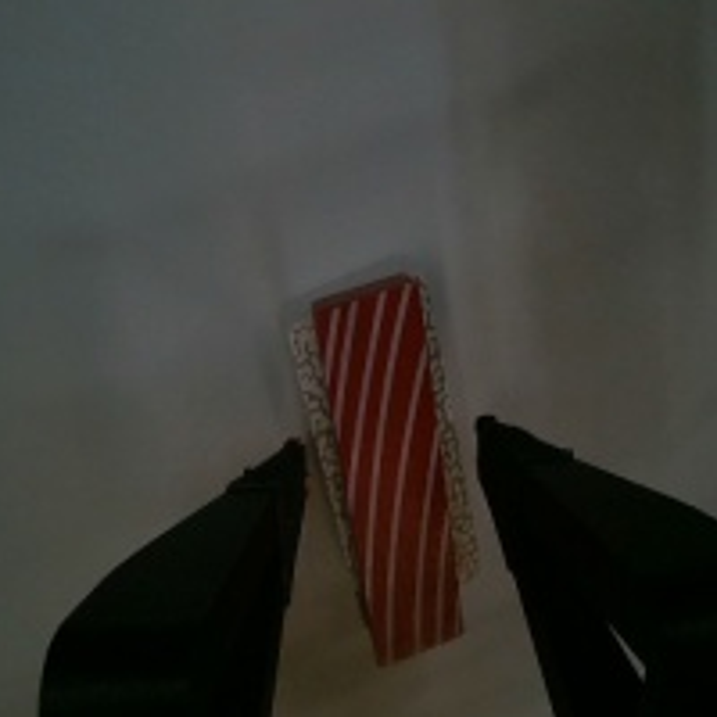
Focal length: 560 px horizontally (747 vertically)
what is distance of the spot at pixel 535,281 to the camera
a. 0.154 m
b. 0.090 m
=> a.
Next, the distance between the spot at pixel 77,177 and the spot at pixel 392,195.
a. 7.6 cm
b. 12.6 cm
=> a.
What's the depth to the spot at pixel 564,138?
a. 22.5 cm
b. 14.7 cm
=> b.
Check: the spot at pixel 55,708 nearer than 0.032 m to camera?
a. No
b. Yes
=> a.
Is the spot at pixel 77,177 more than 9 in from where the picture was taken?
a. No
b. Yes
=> a.
